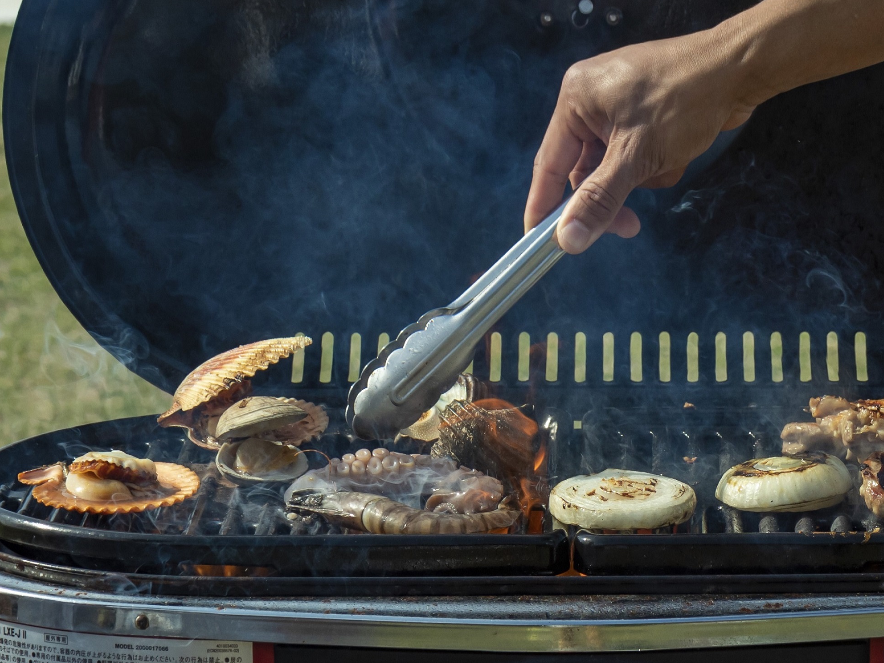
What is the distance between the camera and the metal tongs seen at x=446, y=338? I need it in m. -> 1.523 m.
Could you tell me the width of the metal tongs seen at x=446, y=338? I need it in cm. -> 3.7 cm.
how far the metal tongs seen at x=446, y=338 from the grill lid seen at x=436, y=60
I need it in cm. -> 22.9 cm.
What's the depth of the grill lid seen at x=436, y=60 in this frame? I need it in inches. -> 66.3 in.
